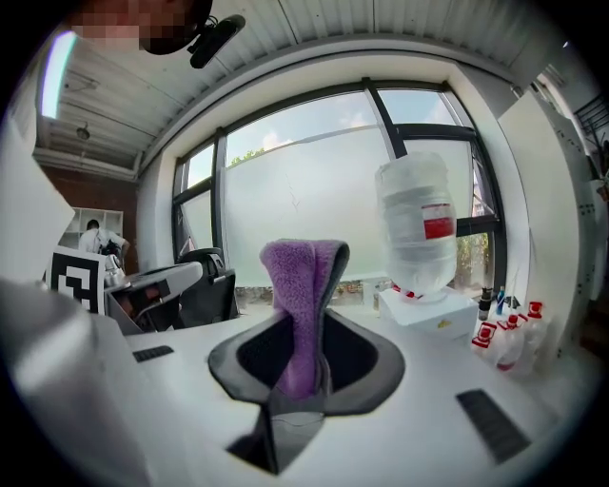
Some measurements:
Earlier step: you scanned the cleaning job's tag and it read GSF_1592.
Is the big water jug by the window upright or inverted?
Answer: Inverted
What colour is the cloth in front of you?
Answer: Purple with grey
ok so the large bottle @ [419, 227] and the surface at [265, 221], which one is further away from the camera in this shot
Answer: surface at [265, 221]
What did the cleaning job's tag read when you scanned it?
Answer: The cleaning job's tag read GSF_1592.
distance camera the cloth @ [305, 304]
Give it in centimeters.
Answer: 9.4
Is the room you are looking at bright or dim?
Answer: Bright
